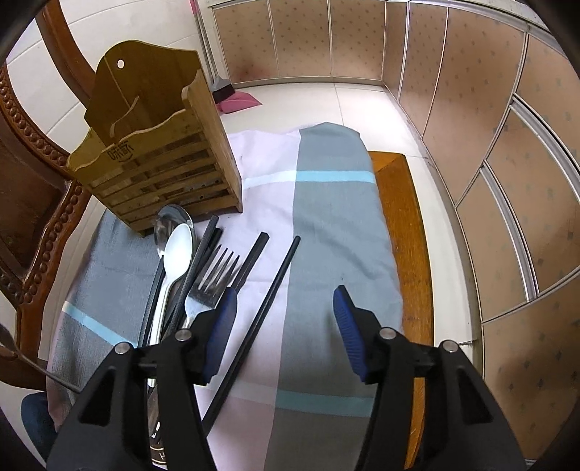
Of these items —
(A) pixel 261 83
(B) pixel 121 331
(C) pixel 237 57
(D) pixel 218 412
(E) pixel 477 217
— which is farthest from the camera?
(A) pixel 261 83

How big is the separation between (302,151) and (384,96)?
55.97 inches

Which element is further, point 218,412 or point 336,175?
point 336,175

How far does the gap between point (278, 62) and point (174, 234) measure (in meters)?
1.647

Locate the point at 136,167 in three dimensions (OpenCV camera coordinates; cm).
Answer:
(-12.9, -5.9, 15.3)

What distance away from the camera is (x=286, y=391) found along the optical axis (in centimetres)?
14.0

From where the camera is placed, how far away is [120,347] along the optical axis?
60 millimetres

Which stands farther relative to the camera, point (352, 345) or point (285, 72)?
point (285, 72)

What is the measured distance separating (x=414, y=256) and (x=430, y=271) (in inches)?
0.86

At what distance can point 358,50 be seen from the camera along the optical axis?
3.569 ft

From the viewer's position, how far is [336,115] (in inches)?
43.18

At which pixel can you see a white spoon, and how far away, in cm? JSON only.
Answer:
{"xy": [177, 253], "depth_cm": 19.4}

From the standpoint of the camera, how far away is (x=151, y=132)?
0.424 feet

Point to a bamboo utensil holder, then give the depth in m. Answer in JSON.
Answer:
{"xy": [159, 159], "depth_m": 0.154}

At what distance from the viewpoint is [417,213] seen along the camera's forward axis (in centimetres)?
21.4

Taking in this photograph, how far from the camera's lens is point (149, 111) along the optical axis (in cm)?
16.3

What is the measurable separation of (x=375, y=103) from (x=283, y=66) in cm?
72.3

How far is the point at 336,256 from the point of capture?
0.193 metres

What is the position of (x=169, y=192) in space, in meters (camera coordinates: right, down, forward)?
(-0.112, -0.042, 0.190)

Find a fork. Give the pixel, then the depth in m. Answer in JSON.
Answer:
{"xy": [212, 286], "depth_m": 0.189}
